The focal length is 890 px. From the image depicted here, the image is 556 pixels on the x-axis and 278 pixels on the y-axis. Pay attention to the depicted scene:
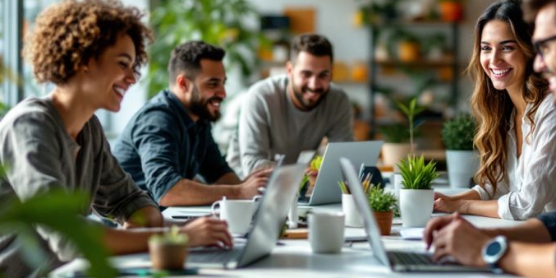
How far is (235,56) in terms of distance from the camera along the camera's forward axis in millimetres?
7673

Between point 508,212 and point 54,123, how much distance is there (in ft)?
4.18

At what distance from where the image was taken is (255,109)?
441 cm

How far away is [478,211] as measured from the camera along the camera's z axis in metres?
2.63

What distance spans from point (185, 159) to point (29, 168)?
63.5 inches

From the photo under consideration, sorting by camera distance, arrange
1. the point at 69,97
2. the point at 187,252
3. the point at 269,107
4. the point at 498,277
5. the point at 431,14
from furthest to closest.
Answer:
the point at 431,14, the point at 269,107, the point at 69,97, the point at 187,252, the point at 498,277

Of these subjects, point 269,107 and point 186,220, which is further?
point 269,107

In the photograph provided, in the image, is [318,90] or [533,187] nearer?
[533,187]

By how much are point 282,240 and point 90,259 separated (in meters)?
1.04

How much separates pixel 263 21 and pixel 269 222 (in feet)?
25.5

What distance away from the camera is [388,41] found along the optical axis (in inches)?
378

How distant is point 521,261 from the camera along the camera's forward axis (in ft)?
5.32

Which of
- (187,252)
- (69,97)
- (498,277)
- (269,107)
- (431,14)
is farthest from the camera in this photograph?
(431,14)

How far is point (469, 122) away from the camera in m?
3.40

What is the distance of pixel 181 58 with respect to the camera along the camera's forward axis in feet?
12.6

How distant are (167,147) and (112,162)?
2.60 feet

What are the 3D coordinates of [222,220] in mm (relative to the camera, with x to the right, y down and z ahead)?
(-123, 183, 2019)

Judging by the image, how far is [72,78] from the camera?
7.61ft

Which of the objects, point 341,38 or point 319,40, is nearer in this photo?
point 319,40

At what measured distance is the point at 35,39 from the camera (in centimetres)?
238

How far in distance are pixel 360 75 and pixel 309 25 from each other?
2.56ft

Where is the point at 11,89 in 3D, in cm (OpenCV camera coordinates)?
(-163, -30, 558)

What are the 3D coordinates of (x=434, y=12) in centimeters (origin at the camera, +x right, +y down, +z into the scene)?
(166, -133, 937)
